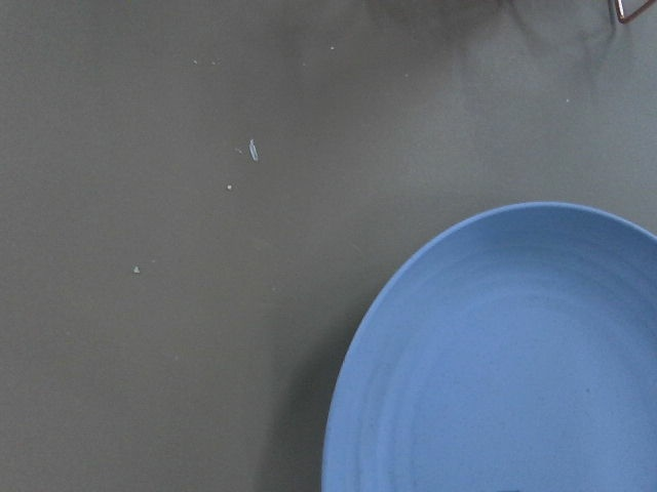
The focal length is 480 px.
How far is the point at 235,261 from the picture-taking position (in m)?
0.206

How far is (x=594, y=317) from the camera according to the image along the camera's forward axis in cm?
23.6

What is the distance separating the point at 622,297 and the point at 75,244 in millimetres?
251

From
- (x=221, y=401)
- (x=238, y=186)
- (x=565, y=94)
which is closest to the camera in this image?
(x=221, y=401)

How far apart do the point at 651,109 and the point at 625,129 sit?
27mm

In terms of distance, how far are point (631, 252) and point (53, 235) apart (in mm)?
257

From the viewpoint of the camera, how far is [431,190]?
23.7 cm

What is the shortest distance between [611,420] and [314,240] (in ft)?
0.547

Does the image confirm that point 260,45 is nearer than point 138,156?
No

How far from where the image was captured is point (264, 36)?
233mm

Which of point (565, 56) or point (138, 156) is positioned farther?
point (565, 56)

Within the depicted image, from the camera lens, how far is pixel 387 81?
24.5 centimetres

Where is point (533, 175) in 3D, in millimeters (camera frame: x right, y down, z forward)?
(109, -39, 254)

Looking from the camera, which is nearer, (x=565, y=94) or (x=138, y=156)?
(x=138, y=156)

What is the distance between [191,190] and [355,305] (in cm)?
8.9

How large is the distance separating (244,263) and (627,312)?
188 mm

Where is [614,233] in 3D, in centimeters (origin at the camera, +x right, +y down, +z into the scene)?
(13.4, -0.7, 22.3)

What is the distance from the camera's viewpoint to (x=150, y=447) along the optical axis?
18.3 cm

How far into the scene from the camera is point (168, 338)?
0.635 feet

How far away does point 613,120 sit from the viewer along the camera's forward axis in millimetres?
276

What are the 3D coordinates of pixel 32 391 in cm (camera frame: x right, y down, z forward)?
(-11.1, 5.3, 17.8)

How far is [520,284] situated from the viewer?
0.230m

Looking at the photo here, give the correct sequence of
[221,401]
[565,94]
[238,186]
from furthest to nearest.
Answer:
[565,94]
[238,186]
[221,401]
